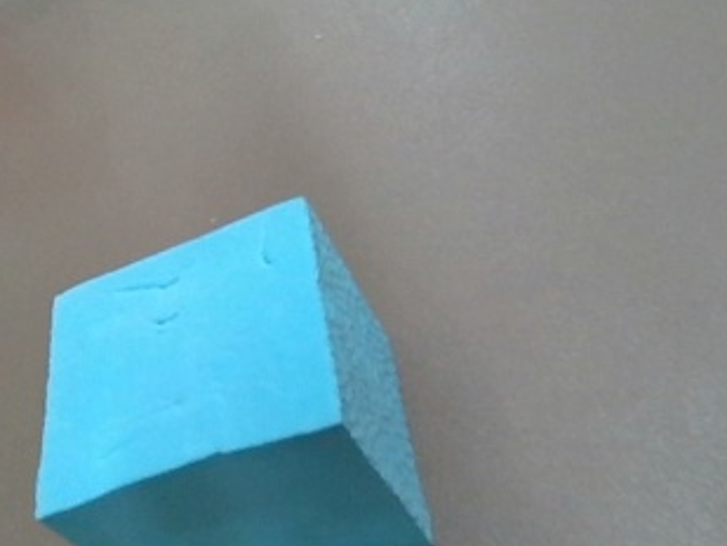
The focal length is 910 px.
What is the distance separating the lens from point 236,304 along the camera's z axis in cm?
18.5

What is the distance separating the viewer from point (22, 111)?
1.245ft

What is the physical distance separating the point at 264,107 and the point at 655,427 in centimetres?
18.2

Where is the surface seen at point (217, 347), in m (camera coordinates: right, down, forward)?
(-0.029, 0.015, 0.180)

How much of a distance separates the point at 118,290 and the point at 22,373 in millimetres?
103

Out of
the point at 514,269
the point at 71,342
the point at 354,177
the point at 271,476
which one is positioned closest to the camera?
the point at 271,476

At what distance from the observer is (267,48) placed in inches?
13.60

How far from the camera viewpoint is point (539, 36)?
0.297 m

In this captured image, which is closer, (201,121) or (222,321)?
(222,321)

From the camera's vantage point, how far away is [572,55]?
28.6cm

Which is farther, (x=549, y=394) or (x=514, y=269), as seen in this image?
(x=514, y=269)

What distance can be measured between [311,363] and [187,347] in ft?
0.095

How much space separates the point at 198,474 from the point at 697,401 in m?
0.111

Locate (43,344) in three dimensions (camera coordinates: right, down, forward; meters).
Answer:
(-0.103, 0.023, 0.288)

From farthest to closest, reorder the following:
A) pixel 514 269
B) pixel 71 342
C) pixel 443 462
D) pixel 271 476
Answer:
pixel 514 269, pixel 443 462, pixel 71 342, pixel 271 476

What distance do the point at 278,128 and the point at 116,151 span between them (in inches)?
2.69

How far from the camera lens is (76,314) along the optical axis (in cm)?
19.9

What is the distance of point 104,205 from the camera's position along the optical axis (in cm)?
32.0

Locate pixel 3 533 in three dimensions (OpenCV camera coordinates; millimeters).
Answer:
(-100, 72, 247)

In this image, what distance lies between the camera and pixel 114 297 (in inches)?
7.81

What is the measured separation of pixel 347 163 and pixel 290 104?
0.042 m

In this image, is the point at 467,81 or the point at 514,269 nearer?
the point at 514,269

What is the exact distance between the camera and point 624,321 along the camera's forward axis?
22.3 cm
